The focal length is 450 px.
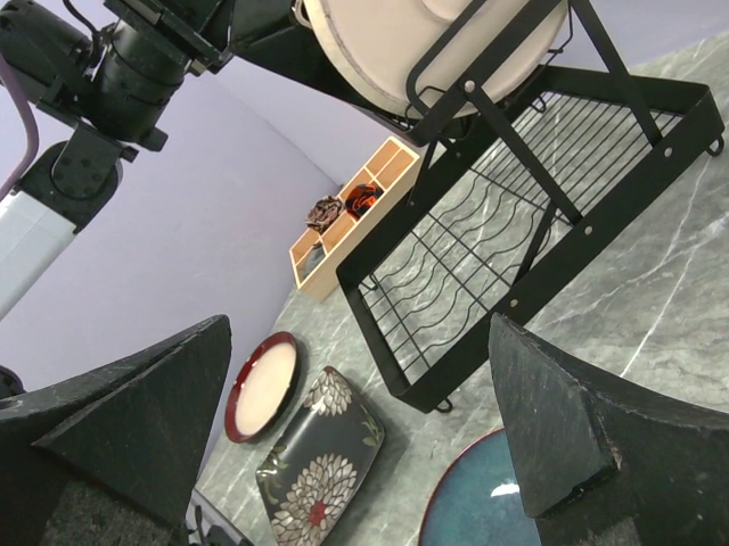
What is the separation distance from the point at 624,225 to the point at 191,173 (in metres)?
0.773

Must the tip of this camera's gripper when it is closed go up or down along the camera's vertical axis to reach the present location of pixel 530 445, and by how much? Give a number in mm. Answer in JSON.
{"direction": "down", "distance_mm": 24}

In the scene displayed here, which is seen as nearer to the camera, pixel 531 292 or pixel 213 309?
pixel 531 292

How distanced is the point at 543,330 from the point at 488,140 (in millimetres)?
311

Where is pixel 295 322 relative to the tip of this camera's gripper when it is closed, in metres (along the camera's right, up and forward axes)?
(-0.143, -0.079, 0.706)

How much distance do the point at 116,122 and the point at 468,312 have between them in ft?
1.318

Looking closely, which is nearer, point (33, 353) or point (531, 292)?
point (531, 292)

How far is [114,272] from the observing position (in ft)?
2.582

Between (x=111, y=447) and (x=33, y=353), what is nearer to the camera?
(x=111, y=447)

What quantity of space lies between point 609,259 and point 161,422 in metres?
0.443

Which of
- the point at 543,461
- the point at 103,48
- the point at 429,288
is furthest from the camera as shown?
the point at 429,288

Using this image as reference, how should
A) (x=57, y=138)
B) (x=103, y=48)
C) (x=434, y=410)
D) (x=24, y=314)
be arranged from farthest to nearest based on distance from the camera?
(x=57, y=138)
(x=24, y=314)
(x=434, y=410)
(x=103, y=48)

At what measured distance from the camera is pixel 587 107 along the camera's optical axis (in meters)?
0.584

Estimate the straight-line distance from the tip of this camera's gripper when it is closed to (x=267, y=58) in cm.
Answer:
23.4

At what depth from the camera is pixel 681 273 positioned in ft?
1.258

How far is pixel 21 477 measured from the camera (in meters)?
0.063

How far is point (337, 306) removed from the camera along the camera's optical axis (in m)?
0.772

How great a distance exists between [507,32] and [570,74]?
264 millimetres

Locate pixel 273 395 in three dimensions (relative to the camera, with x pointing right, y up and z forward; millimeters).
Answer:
(-167, -208, 751)

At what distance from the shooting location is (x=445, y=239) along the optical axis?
2.093ft

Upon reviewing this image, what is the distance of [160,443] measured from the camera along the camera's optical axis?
0.333 feet

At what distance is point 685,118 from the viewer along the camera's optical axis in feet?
1.257

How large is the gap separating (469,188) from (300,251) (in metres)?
0.384

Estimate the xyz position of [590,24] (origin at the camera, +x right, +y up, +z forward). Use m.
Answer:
(0.160, 0.182, 0.326)

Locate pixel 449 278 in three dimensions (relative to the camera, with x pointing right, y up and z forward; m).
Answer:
(0.099, -0.009, 0.585)

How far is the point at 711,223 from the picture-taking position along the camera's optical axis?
1.270 feet

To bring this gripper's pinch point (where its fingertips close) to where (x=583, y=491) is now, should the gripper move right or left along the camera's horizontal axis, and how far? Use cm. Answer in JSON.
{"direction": "right", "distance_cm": 4.3}
